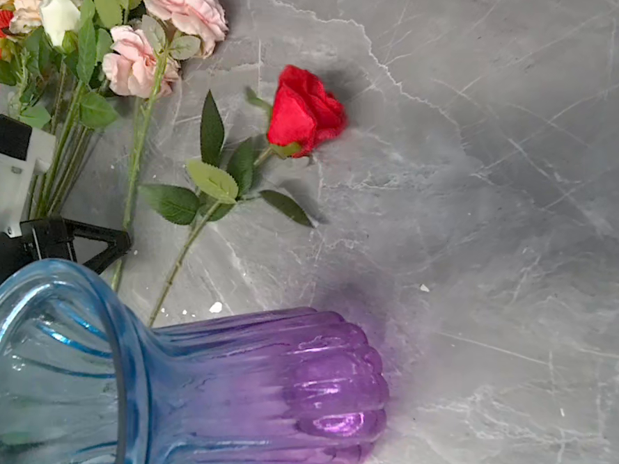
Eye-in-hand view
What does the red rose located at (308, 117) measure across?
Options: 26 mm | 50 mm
50 mm
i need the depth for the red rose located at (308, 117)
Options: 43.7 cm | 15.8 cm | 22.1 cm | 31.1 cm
31.1 cm
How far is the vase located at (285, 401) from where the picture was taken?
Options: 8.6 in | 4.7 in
8.6 in
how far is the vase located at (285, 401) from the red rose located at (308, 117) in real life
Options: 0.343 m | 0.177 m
0.177 m
